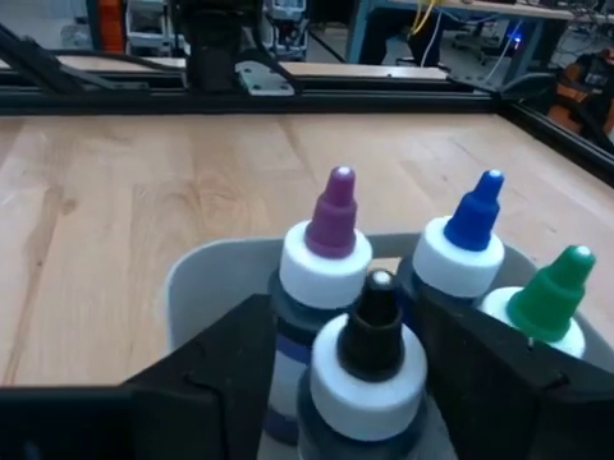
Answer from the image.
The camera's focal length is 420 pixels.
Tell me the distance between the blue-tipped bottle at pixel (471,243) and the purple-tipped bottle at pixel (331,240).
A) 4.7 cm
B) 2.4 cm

A) 4.7 cm

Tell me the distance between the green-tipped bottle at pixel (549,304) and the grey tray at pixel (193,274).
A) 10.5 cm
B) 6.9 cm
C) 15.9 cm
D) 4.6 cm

A) 10.5 cm

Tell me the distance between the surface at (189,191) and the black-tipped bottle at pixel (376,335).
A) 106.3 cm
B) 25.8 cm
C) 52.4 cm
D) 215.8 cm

B) 25.8 cm

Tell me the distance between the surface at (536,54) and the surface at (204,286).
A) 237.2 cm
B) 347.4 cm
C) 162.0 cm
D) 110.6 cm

B) 347.4 cm

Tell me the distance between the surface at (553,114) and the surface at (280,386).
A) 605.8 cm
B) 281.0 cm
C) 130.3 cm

B) 281.0 cm

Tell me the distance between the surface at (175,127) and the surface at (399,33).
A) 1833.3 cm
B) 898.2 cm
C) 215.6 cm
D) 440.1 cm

C) 215.6 cm

